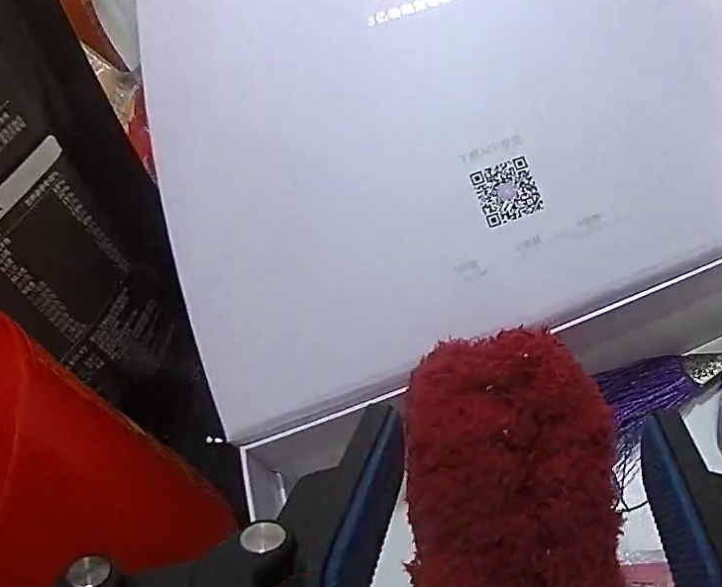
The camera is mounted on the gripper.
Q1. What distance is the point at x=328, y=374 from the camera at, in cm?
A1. 18.7

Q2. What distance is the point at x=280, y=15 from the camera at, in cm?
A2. 20.9

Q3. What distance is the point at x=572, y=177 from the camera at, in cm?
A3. 18.1

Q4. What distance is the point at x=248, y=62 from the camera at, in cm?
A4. 20.8

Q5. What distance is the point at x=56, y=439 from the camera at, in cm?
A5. 14.8

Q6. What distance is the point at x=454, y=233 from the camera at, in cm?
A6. 18.6

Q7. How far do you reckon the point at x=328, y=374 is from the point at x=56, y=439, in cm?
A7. 8.5

